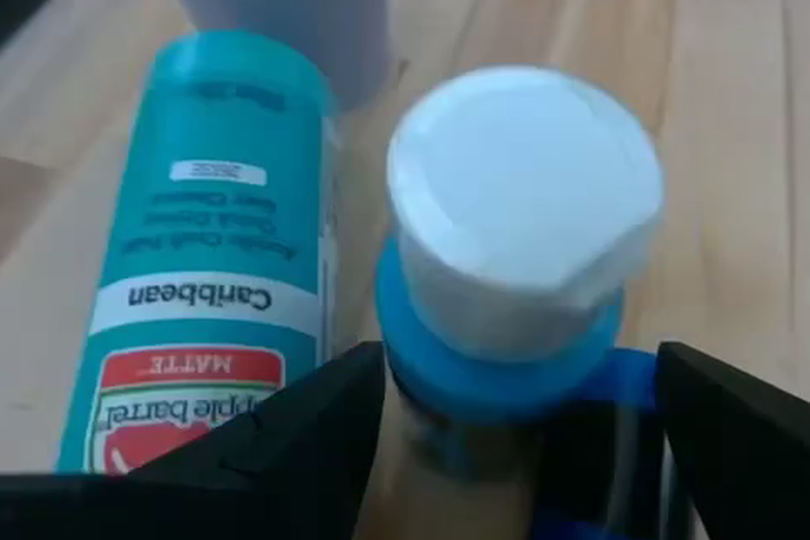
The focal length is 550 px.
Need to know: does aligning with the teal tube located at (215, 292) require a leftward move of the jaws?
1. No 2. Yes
2.
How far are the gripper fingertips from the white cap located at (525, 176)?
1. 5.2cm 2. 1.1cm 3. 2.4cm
1.
